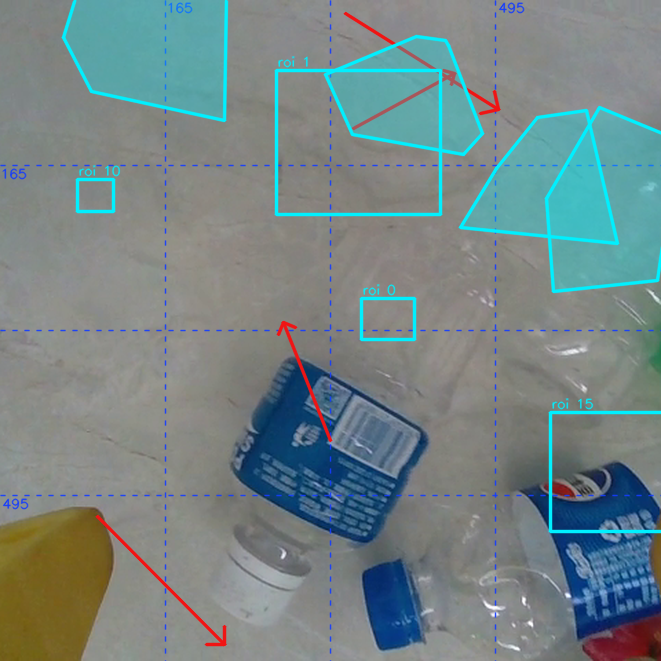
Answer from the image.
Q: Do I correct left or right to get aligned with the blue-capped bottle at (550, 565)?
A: Right
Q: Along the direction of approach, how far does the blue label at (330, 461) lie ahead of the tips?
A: 7.2 cm
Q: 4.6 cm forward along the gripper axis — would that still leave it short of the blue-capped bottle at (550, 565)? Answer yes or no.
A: Yes
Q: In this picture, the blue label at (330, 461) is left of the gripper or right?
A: Left
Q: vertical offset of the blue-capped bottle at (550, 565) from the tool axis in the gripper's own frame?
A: Down by 8.2 cm
